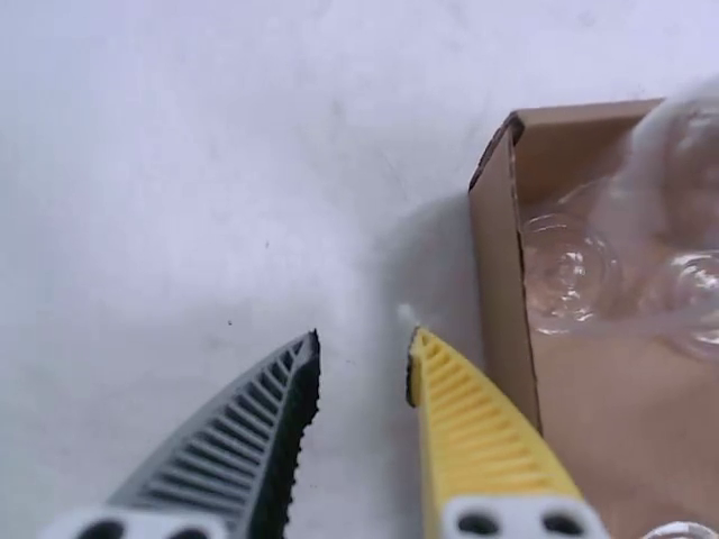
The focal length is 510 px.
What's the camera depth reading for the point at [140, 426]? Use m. 0.145 m
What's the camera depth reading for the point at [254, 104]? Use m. 0.160 m
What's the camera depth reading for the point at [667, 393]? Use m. 0.147 m
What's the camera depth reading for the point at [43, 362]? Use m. 0.147 m
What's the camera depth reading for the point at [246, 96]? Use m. 0.160 m
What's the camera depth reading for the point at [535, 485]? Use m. 0.081 m
